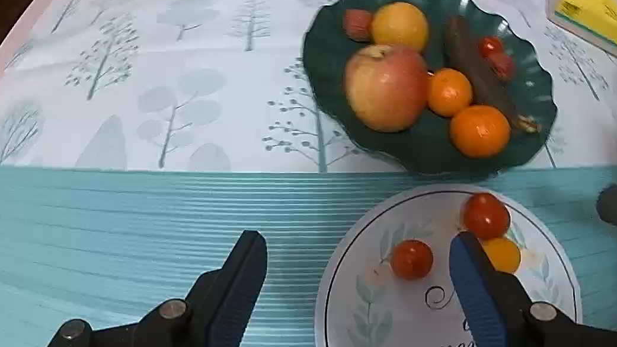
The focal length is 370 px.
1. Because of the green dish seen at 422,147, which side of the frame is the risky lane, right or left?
right
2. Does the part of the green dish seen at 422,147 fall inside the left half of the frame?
no
